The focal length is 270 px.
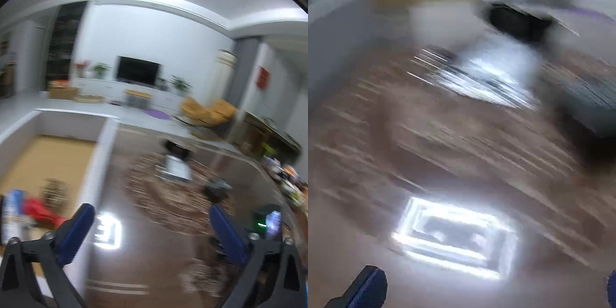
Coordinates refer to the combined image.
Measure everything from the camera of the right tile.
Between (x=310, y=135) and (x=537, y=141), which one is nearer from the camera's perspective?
(x=537, y=141)

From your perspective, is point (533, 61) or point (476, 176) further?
point (533, 61)

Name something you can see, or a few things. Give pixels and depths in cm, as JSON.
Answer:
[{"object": "silvery white packet", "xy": [495, 69], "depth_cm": 28.0}]

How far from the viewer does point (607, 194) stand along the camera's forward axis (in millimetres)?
177

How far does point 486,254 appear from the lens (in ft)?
0.553

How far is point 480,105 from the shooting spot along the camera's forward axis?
0.257 metres

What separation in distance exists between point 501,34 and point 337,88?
0.770 feet

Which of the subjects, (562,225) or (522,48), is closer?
(562,225)

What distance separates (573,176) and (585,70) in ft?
0.582

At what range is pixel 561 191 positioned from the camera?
18.3 cm

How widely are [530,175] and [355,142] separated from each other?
15.6 centimetres

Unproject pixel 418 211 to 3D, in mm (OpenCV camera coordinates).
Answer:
(-33, 42, 202)

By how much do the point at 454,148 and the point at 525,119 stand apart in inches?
2.80

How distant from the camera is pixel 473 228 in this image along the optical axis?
0.184 metres

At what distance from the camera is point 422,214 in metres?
0.199

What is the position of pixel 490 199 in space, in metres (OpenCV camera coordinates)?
(0.020, 0.032, 0.191)

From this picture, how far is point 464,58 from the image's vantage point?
31.6 cm

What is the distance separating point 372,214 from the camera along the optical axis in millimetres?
206
